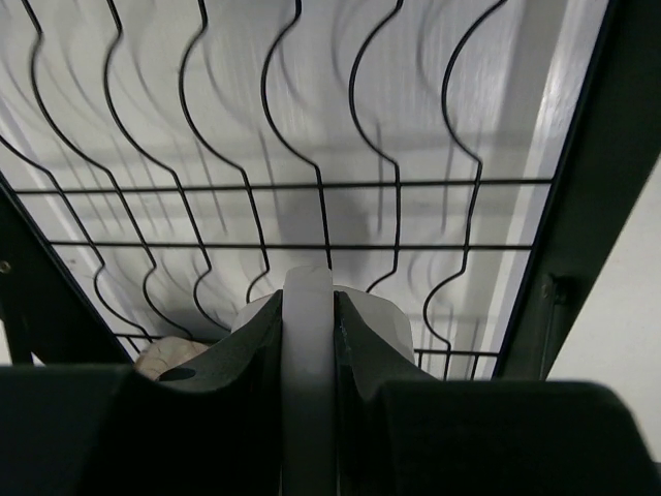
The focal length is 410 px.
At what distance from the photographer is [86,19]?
176 millimetres

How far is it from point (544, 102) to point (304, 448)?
168 mm

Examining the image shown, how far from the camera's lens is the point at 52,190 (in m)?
0.242

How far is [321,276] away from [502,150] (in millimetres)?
121

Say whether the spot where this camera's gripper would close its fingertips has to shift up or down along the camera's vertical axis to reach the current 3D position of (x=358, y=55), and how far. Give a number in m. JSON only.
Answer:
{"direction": "up", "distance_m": 0.101}

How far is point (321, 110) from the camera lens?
190mm

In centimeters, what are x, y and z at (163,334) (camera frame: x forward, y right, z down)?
(33.2, -13.6, 6.9)

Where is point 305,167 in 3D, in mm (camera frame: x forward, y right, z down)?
(212, -12, -43)

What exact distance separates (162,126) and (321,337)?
155mm

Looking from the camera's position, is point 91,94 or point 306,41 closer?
point 306,41

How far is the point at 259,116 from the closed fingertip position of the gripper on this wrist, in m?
0.099

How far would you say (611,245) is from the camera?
0.435 feet

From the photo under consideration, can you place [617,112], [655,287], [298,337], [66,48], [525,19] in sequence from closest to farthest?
1. [298,337]
2. [617,112]
3. [525,19]
4. [66,48]
5. [655,287]

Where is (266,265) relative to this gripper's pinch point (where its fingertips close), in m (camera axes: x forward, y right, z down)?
(0.112, -0.034, -0.008)

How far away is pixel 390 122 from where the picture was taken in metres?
0.189

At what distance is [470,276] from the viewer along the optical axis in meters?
0.247

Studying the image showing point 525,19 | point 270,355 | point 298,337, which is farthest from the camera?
point 525,19

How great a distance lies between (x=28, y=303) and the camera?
232 mm

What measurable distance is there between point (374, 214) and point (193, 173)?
0.103 m

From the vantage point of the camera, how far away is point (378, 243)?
0.239 meters

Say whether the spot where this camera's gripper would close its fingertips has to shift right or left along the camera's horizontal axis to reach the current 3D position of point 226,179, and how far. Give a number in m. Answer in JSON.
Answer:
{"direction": "left", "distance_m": 0.051}

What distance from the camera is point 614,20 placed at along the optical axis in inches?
5.18

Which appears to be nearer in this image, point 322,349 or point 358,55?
point 322,349

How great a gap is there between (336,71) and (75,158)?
0.513ft

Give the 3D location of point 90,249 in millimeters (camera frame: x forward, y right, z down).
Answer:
(276, -164, -1)

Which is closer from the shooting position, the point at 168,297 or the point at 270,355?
the point at 270,355

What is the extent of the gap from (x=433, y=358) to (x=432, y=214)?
0.131 m
